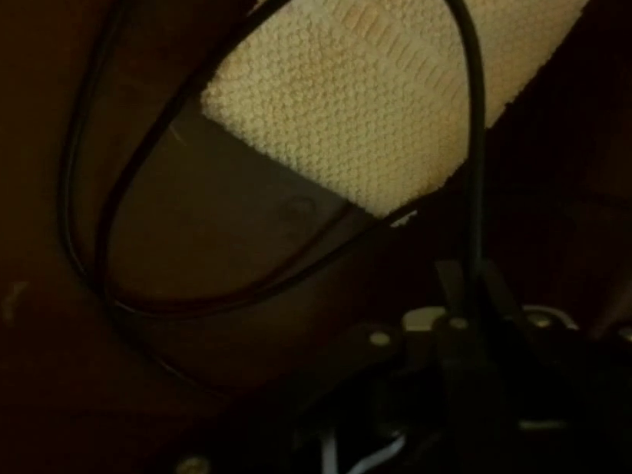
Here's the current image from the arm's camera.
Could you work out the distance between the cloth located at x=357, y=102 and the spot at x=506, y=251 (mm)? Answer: 102 mm
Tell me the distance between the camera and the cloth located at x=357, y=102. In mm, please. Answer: 241 mm
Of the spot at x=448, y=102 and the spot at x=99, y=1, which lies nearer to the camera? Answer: the spot at x=99, y=1
